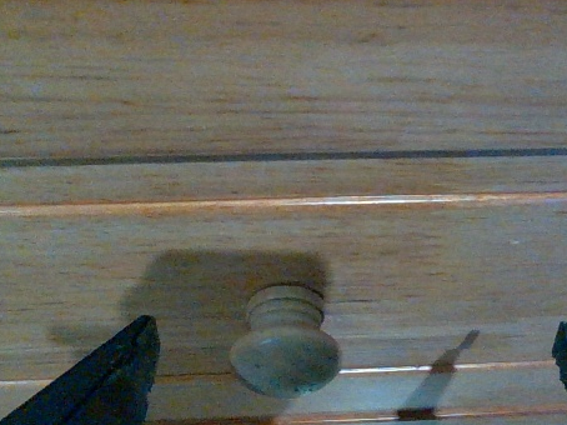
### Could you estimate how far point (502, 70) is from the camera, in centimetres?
7.4

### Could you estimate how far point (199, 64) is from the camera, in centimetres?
7.3

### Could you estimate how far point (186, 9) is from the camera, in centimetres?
6.8

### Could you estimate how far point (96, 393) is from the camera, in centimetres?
7.8

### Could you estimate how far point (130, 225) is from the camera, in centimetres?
9.5

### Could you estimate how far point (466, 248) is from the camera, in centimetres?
10.2

